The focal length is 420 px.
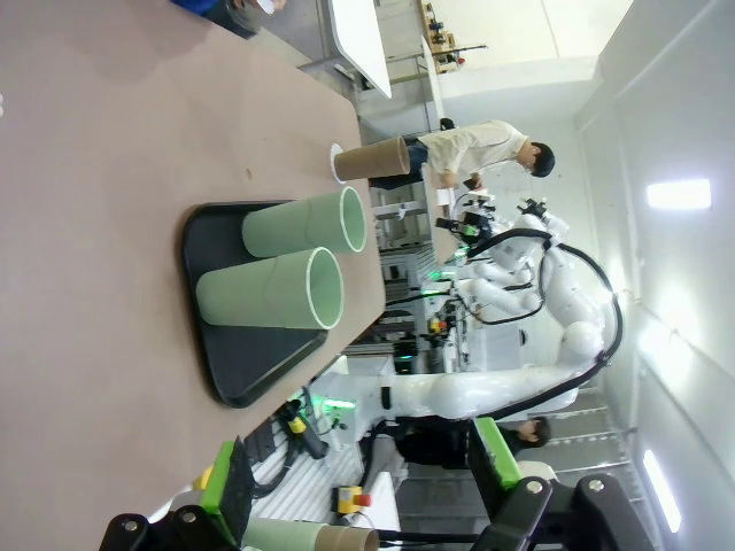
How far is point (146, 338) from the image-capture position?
389mm

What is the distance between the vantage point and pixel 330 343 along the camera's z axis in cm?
85.1

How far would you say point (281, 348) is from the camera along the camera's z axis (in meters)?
0.661

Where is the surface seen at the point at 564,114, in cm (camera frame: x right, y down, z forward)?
(247.4, -205.6, 433.0)

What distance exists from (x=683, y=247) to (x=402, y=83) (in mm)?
3223

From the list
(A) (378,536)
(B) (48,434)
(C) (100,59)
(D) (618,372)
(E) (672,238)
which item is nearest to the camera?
(B) (48,434)

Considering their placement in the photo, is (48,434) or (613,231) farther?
(613,231)

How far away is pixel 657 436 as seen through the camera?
305.7cm

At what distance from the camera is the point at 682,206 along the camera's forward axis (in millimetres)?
2614

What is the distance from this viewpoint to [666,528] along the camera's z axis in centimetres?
246.3

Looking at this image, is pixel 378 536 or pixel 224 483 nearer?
pixel 224 483

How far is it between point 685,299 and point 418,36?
3743 mm

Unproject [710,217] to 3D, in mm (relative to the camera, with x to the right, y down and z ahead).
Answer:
(2598, -496, 2275)

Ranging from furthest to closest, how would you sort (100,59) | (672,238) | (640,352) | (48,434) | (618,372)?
1. (618,372)
2. (640,352)
3. (672,238)
4. (100,59)
5. (48,434)

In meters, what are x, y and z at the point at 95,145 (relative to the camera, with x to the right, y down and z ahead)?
(-0.257, -0.136, 0.335)

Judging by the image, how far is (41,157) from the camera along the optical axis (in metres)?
0.274

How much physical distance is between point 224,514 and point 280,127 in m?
0.733

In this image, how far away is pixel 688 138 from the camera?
2.408 m

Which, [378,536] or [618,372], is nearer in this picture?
[378,536]

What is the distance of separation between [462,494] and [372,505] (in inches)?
95.86

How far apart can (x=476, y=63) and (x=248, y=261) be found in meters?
4.460

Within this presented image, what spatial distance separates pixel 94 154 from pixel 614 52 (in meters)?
4.798

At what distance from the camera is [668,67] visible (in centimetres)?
244.2
